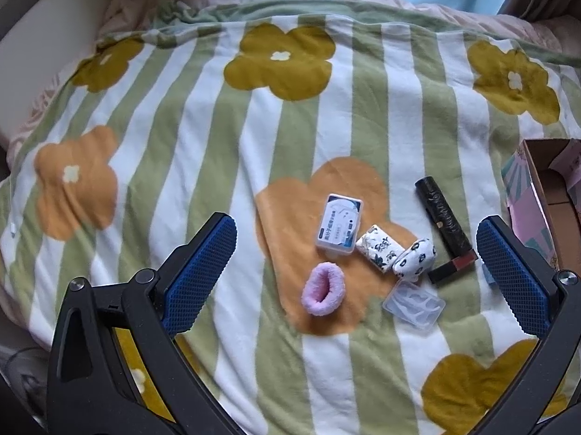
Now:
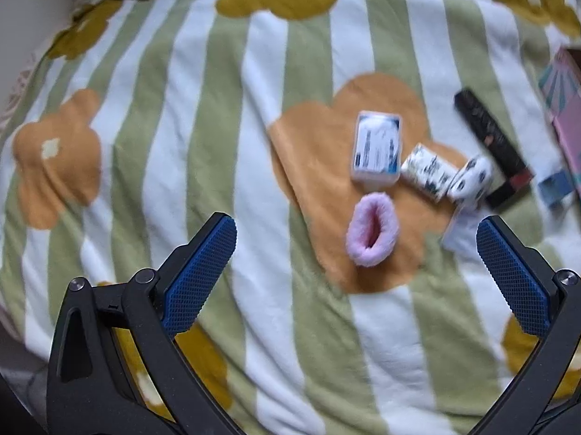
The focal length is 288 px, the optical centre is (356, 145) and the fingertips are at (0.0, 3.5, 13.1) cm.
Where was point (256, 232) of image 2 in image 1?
[236, 276]
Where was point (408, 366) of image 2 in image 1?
[340, 396]
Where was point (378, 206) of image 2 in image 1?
[329, 272]
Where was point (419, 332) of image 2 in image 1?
[352, 371]
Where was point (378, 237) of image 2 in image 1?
[326, 296]
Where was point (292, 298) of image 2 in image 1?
[257, 329]
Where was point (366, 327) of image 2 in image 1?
[310, 361]
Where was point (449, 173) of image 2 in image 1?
[396, 251]
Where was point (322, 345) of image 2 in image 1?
[275, 368]
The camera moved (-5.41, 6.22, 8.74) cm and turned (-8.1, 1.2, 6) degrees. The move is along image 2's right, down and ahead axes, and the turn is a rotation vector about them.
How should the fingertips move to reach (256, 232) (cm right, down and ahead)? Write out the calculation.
Match in image 1: (236, 276)
Lens distortion: too large to triangulate
Depth ~ 33.6 cm
Right of the camera ~ -12.6 cm
Down from the camera ~ 10.9 cm
Offset = (right, down, depth) - fingertips = (-12.6, 10.9, 33.6) - (0.0, 3.5, 13.1) = (-12.6, 7.4, 20.5) cm
Would closing now pinch that exact spot? no
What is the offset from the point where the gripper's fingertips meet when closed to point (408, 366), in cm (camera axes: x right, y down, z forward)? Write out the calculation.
Match in image 1: (340, 396)
Lens distortion: too large to triangulate
Depth ~ 26.2 cm
Right of the camera ~ 6.2 cm
Down from the camera ~ 26.2 cm
Offset = (right, down, depth) - fingertips = (6.2, 26.2, 26.2) - (0.0, 3.5, 13.1) = (6.2, 22.7, 13.1) cm
Would closing now pinch that exact spot? no
